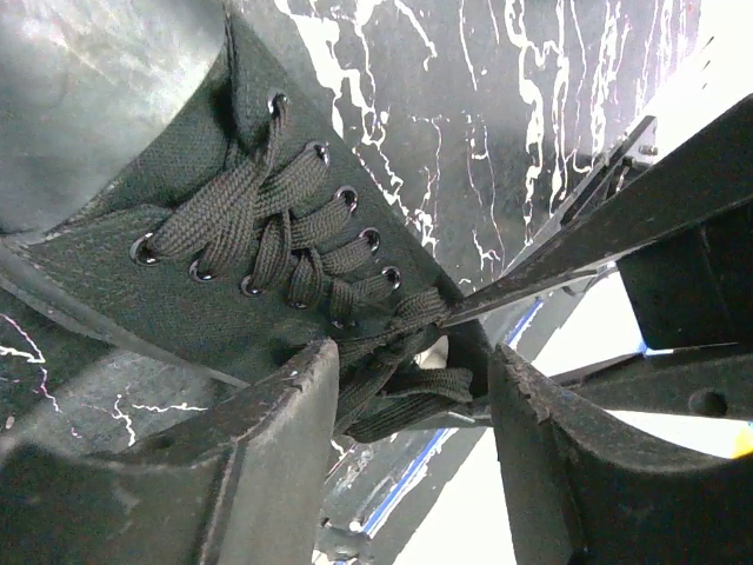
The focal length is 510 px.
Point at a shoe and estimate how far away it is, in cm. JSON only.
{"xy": [239, 252], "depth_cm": 13.0}
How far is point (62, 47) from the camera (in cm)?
9.2
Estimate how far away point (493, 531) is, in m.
0.490
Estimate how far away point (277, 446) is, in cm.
8.3
